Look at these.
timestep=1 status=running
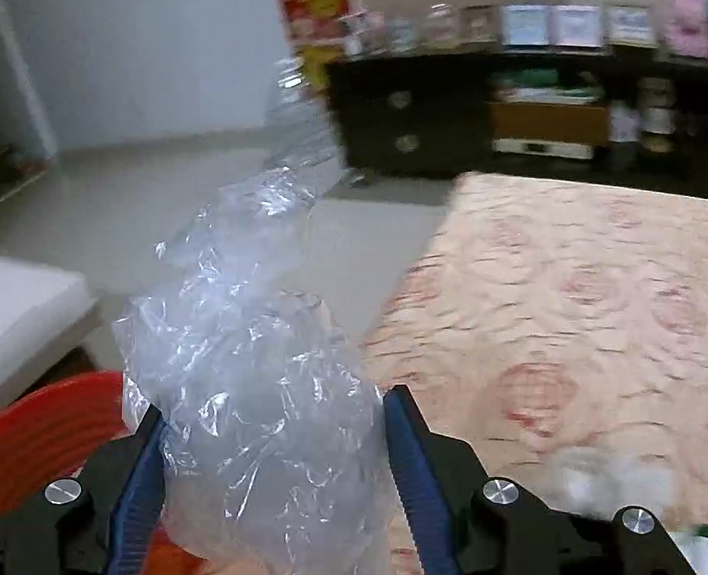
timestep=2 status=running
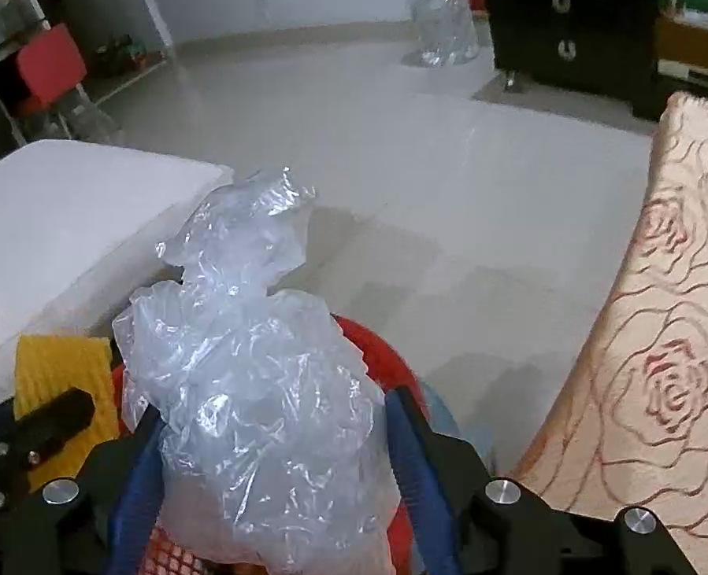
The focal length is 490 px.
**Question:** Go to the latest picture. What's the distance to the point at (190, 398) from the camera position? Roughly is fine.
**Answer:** Approx. 0.1 m

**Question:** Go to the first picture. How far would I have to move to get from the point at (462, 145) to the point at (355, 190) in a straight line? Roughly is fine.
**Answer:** Approx. 0.4 m

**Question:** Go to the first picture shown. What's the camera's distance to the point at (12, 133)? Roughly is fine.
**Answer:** Approx. 3.2 m

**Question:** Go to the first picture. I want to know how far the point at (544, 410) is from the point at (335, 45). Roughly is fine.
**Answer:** Approx. 1.8 m

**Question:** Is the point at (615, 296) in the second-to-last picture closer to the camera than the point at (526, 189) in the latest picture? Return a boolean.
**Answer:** True

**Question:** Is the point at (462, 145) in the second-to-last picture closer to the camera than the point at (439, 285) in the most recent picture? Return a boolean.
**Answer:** False

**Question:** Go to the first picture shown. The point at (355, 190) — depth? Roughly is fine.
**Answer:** Approx. 1.6 m

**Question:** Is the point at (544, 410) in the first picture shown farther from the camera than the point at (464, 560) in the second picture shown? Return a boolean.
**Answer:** True

